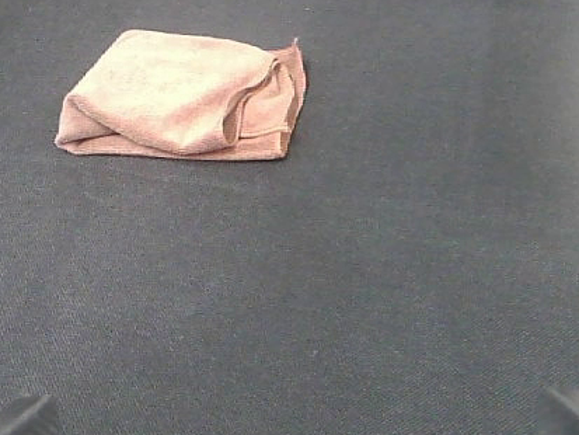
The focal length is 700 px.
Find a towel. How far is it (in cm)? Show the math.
Position in the image: (168, 96)
Edges: (71, 90), (302, 100)
Size in the image = sqrt((302 - 71)^2 + (100 - 90)^2) = 231 px
Physical size: about 17.9 cm
Distance from the camera = focal length * physical size / size in the image = 700 * 17.9 / 231 = 54.2 cm
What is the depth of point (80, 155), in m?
0.543
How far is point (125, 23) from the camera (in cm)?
65.4
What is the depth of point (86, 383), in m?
0.417
